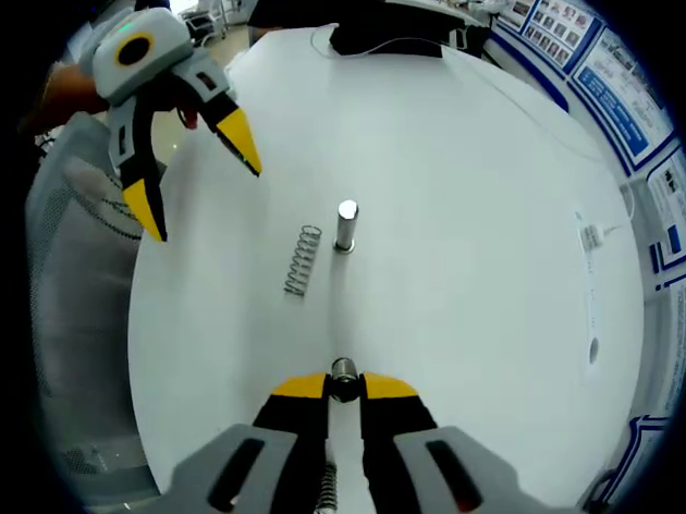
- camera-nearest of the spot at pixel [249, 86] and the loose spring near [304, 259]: the loose spring near [304, 259]
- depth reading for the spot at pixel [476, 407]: 145 mm
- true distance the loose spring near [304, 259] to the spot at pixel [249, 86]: 285 mm
